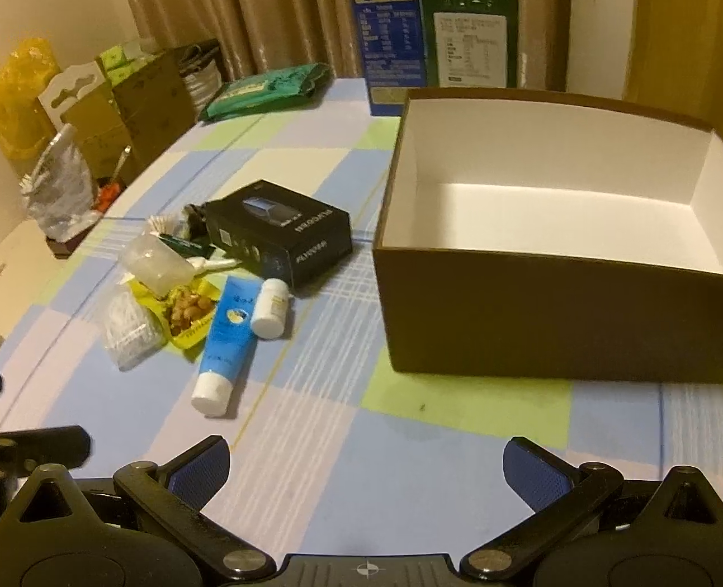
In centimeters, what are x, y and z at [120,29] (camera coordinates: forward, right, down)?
(148.9, -115.6, -132.8)

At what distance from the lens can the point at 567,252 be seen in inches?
13.84

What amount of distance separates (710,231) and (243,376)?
488mm

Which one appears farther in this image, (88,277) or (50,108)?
(50,108)

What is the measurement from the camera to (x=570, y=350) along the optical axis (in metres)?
0.24

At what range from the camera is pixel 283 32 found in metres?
1.44

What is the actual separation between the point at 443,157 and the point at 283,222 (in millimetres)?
182

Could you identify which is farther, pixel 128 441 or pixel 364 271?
pixel 364 271

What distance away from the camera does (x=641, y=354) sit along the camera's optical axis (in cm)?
23.3

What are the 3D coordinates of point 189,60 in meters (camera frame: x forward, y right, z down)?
(1.333, -0.652, -0.911)

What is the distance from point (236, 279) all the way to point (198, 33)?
1.82 meters

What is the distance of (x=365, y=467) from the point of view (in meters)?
0.25

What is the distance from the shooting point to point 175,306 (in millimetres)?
355

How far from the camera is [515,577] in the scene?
0.162 ft

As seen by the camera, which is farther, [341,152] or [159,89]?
[159,89]

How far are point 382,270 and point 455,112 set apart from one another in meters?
0.24

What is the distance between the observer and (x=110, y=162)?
1.12 m

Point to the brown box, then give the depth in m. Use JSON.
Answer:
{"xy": [563, 310], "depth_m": 0.218}
